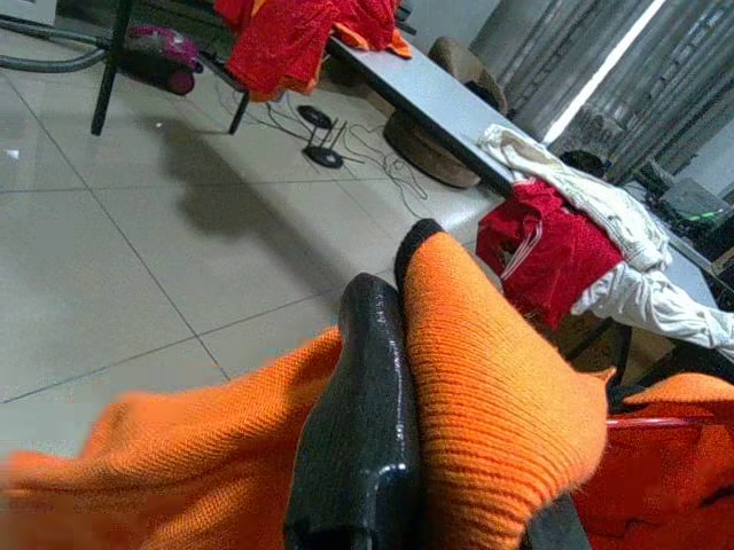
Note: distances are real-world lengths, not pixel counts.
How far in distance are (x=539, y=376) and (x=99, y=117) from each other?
1.495m

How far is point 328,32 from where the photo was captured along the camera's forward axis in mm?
882

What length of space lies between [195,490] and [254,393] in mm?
23

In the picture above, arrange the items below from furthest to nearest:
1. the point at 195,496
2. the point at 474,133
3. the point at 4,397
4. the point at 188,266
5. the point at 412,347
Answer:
the point at 188,266, the point at 474,133, the point at 4,397, the point at 195,496, the point at 412,347

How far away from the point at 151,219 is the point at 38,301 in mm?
370

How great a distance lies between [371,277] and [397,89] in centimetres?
85.6

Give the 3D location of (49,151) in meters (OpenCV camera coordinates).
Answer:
(-0.805, -0.313, 1.152)

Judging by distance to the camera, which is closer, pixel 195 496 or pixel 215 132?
pixel 195 496

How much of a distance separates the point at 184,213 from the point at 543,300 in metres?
0.961

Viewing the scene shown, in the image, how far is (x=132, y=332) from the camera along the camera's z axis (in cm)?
95.2

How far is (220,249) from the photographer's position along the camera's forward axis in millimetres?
1254

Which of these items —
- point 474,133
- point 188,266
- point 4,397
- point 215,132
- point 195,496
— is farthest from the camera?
point 215,132

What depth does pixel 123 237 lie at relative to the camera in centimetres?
110.0

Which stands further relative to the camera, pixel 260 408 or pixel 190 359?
pixel 190 359

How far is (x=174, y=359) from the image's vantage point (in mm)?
967

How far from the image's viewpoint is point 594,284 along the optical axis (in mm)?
805

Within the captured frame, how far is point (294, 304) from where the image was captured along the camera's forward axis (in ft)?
4.155

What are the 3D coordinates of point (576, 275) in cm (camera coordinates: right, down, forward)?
(35.5, -0.1, 79.9)

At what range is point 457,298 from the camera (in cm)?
7.5

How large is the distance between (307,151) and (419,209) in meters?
0.550

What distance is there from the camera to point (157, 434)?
0.105 metres

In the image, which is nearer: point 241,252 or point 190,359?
point 190,359

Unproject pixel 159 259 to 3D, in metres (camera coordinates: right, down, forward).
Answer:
(-0.512, -0.041, 1.118)
